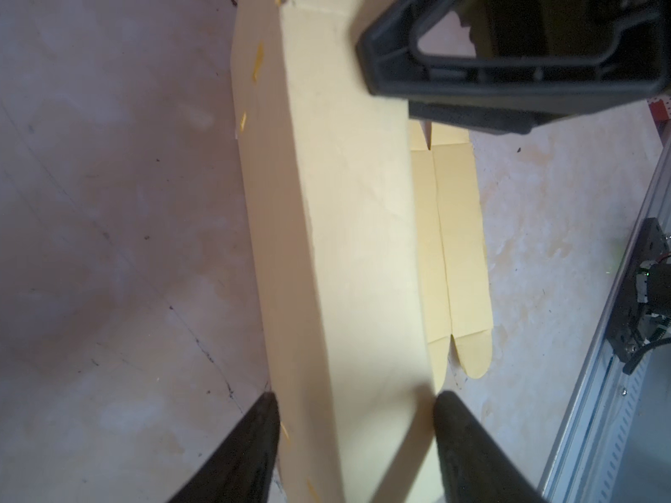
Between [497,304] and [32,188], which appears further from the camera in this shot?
[497,304]

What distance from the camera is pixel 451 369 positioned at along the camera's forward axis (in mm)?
226

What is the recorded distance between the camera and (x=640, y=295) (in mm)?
336

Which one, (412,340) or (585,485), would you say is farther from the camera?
(585,485)

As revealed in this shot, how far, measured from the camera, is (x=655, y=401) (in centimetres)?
37.4

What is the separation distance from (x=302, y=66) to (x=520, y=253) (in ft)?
0.891

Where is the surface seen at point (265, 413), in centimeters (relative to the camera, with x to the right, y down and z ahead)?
(-2.0, 4.4, 8.5)

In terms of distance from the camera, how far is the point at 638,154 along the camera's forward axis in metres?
0.377

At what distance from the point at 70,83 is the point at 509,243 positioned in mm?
317

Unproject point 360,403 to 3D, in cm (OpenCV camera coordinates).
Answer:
(0.8, 4.1, 8.1)

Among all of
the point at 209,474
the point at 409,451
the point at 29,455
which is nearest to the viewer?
the point at 209,474

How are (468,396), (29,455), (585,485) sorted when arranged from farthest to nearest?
(585,485) > (468,396) > (29,455)

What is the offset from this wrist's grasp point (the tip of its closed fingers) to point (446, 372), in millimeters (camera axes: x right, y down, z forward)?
(83, 41, 128)

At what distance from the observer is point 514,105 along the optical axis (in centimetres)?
8.2

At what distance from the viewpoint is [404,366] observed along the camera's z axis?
85mm

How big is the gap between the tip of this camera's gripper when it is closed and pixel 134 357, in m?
0.115

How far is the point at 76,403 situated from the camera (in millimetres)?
137

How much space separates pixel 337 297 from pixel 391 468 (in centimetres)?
5.1

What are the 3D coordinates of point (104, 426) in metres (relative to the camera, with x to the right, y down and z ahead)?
(-0.106, 0.076, 0.141)

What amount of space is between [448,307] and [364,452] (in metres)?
0.167

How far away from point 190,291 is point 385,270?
0.116 m

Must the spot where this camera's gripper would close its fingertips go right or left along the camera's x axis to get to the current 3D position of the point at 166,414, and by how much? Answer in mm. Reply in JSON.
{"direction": "left", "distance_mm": 91}

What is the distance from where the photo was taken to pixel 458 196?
9.10 inches

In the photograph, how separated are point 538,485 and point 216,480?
0.351m

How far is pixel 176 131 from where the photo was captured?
0.505 ft

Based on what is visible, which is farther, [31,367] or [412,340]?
[31,367]

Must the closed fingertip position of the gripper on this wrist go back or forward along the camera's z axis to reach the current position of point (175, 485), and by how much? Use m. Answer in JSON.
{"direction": "forward", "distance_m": 0.057}
